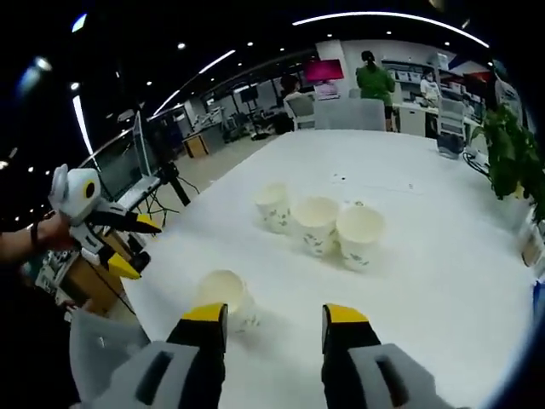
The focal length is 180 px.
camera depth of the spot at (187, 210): 59.6 centimeters
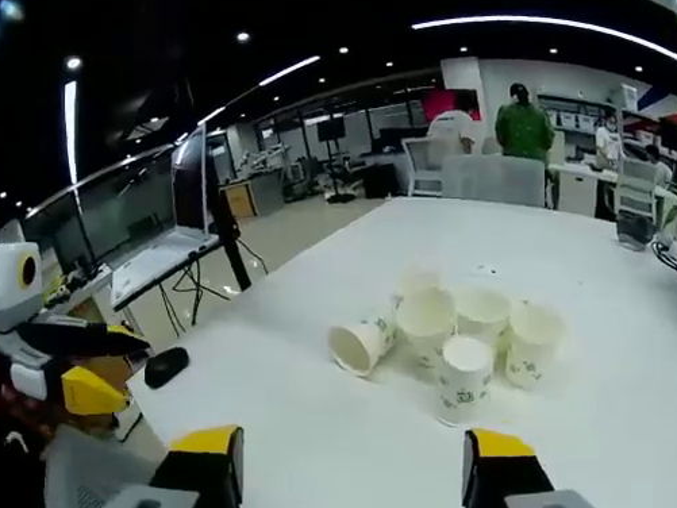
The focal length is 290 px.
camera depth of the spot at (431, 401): 28.5 centimeters
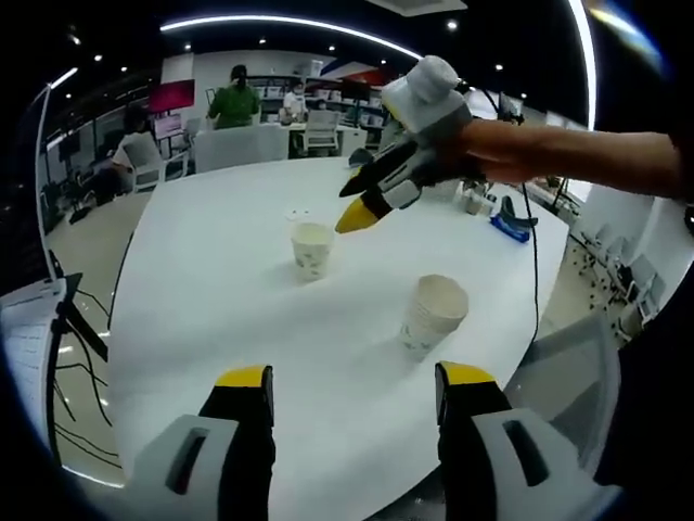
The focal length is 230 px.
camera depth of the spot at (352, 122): 336.6 centimeters
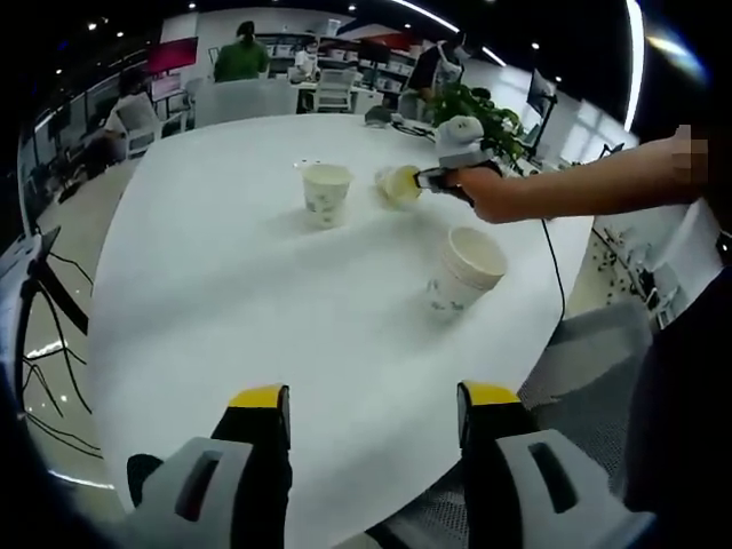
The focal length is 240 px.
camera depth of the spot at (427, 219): 46.4 centimeters
